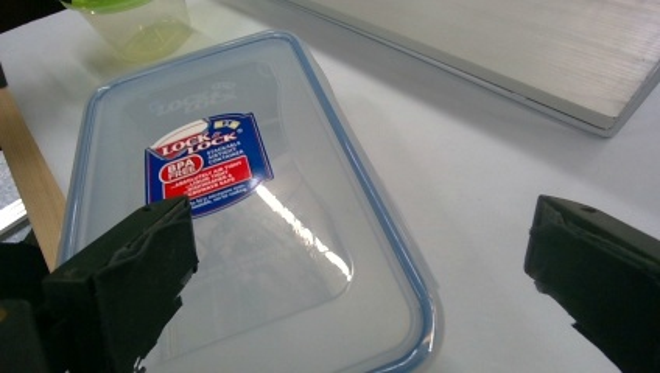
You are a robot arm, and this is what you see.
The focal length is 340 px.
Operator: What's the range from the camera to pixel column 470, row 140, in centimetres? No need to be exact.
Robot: around 22 cm
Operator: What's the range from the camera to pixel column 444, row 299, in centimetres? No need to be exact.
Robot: around 17 cm
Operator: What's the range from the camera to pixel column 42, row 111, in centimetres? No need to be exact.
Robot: around 30 cm
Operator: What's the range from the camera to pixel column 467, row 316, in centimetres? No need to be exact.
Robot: around 16 cm
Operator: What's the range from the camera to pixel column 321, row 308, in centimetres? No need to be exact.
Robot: around 17 cm
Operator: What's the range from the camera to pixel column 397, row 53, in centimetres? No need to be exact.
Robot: around 29 cm
